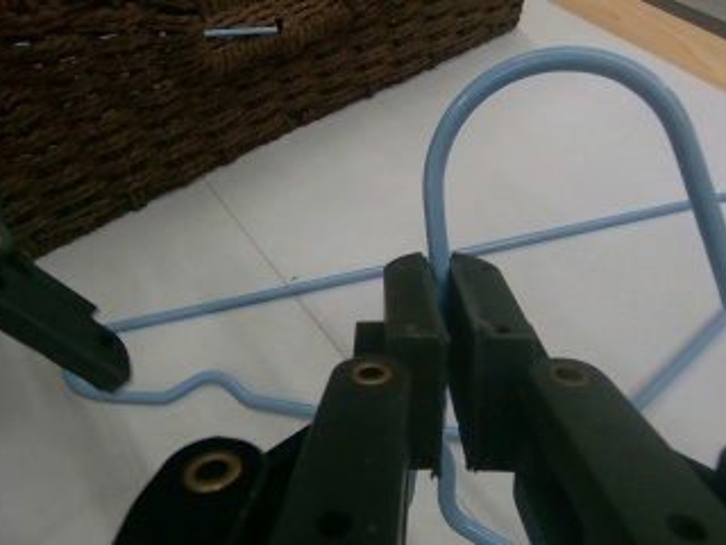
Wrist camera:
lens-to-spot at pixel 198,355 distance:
21.8 centimetres.
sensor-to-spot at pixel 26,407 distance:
20.9 centimetres.
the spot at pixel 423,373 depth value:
7.3 centimetres.
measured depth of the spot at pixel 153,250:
25.1 centimetres.
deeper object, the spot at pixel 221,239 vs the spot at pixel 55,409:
The spot at pixel 221,239.
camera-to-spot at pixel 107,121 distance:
23.0 centimetres.
